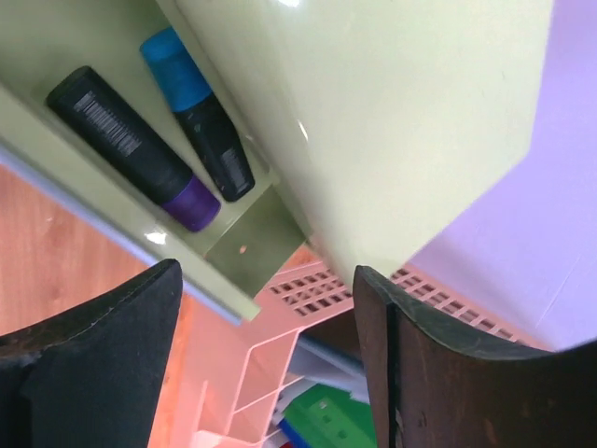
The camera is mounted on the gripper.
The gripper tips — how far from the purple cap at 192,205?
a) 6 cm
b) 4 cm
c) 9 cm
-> c)
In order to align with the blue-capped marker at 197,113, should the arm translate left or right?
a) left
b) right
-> a)
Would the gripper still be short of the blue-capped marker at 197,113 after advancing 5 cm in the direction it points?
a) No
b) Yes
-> b)
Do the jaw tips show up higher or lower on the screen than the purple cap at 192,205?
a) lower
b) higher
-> a)
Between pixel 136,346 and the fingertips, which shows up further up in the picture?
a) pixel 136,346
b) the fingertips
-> b)
